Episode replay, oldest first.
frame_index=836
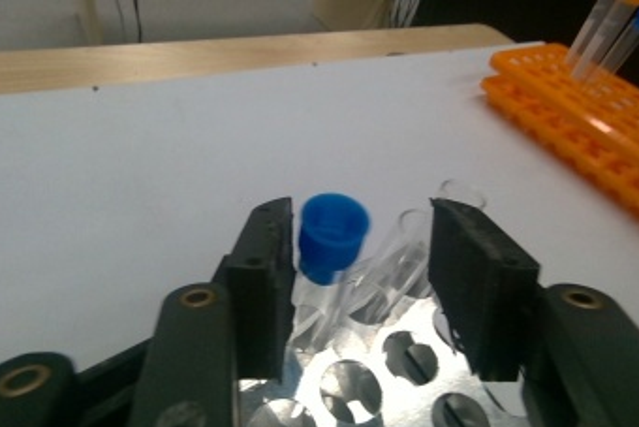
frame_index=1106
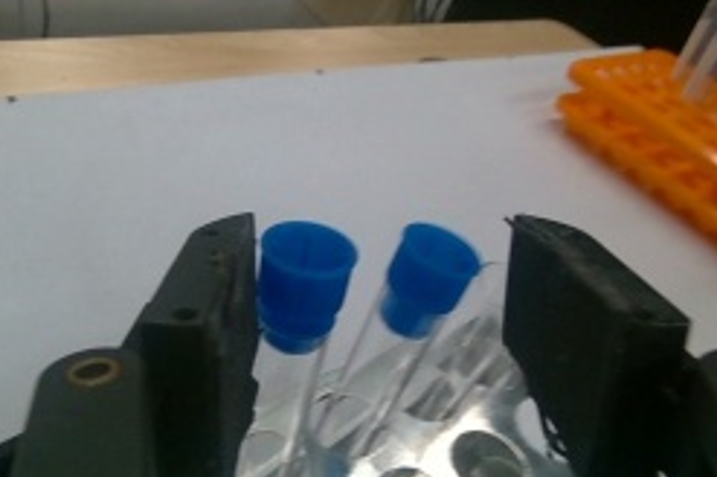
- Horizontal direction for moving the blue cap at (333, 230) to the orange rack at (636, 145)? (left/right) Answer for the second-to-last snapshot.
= right
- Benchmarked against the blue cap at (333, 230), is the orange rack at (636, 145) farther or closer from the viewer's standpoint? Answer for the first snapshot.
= farther
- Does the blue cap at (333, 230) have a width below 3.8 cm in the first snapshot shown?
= yes
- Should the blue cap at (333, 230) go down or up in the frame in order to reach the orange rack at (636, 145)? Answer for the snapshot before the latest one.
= up
